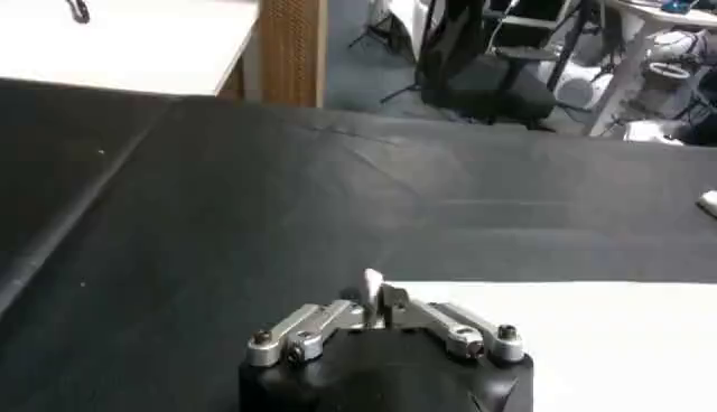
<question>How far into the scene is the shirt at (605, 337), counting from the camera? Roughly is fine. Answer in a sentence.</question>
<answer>The estimated depth of the shirt at (605, 337) from the camera is 22 cm.</answer>
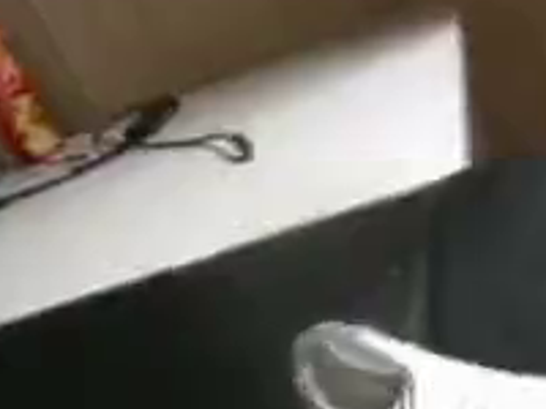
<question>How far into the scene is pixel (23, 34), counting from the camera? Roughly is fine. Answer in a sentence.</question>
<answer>The estimated depth of pixel (23, 34) from the camera is 145 cm.</answer>
